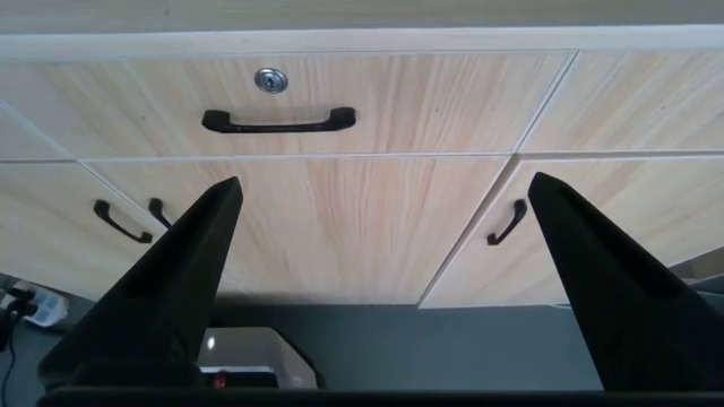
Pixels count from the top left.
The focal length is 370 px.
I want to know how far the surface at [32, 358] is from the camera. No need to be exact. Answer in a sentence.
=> The scene depth at the surface at [32, 358] is 91 centimetres.
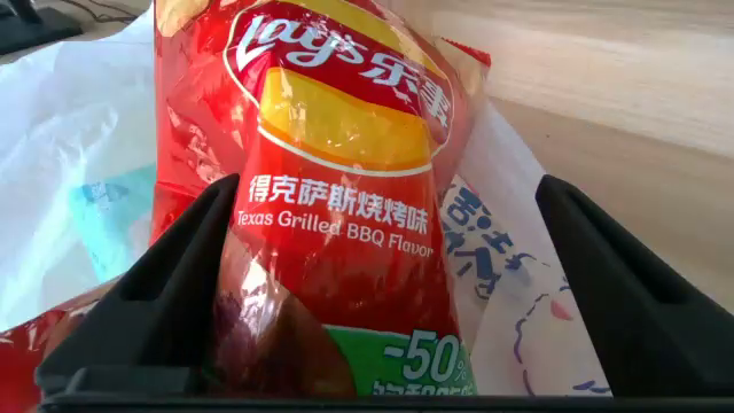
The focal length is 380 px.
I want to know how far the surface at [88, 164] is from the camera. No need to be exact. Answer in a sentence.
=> The scene depth at the surface at [88, 164] is 22 centimetres.
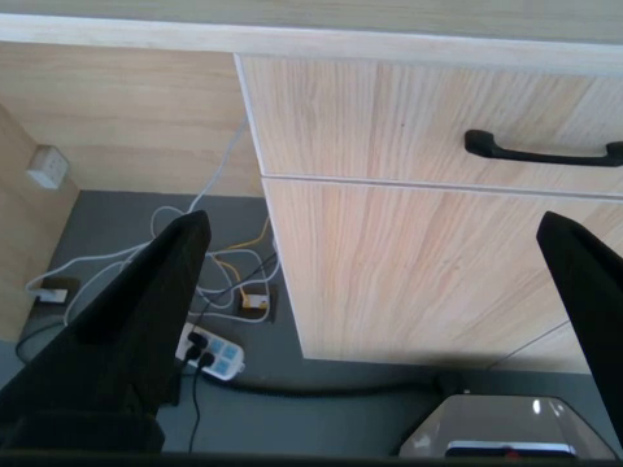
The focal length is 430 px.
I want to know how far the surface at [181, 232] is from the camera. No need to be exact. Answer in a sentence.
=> The scene depth at the surface at [181, 232] is 12 centimetres.
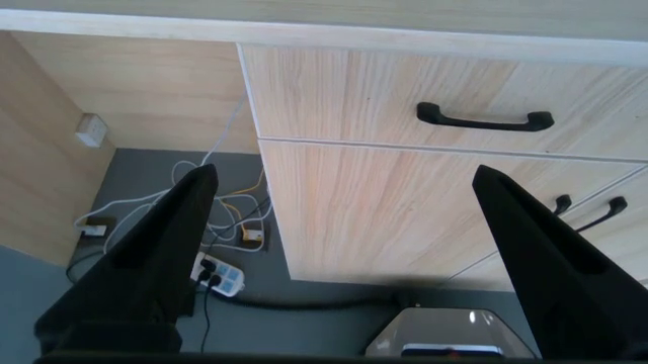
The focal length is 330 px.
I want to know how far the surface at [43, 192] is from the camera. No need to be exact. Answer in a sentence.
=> The scene depth at the surface at [43, 192] is 82 centimetres.
